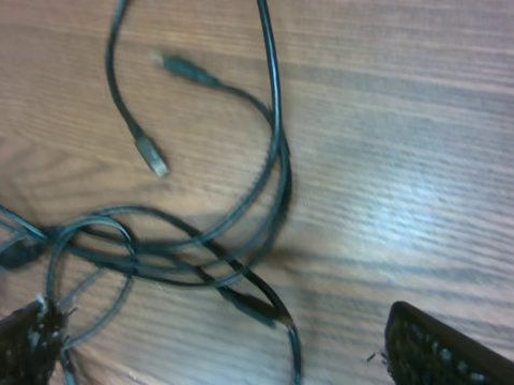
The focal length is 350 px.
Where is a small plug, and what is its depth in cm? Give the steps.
Pixel: (148, 149)
Edge pixels: (140, 137), (164, 175)
Size in the image = √((164 − 140)² + (175 − 137)²) = 45 px
Actual size ≈ 3.1 cm
Distance from the camera = focal length × actual size ÷ size in the image = 350 × 3.1 ÷ 45 = 24.1 cm
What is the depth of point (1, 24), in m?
0.278
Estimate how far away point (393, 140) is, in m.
0.195
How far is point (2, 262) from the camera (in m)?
0.251
